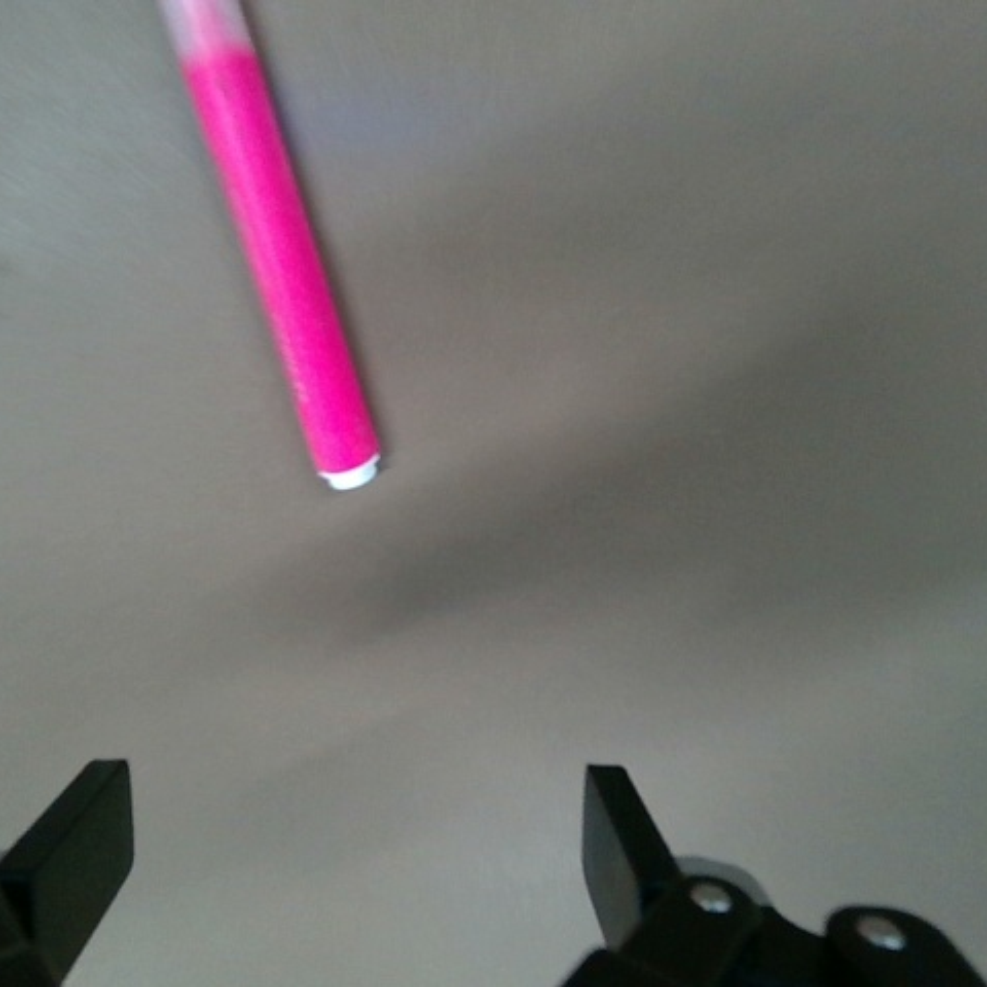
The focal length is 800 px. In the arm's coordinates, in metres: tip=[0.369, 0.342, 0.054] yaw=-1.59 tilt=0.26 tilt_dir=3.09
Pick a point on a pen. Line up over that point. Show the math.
Pen: pixel (210, 31)
Where the gripper would land: (378, 632)
Gap right in the image ≈ -0.031 m
Gap up in the image ≈ 0.145 m
Image right, in the arm's axes = (cos(yaw), sin(yaw)) = (cos(-1.59), sin(-1.59)) = (-0.019, -1.000)
Image up, in the arm's axes = (-sin(yaw), cos(yaw)) = (1.000, -0.019)
Move = gap right × image right + gap up × image up = -0.031 × (-0.019, -1.000) + 0.145 × (1.000, -0.019) = (0.146, 0.028) m
New position = tip + move = (0.369, 0.342) + (0.146, 0.028) = (0.515, 0.370) m
Distance to move = √(0.146² + 0.028²) = 0.149 m
Lined up to begin with (within 0.02 m)? 0.149 ≥ 0.02, so no
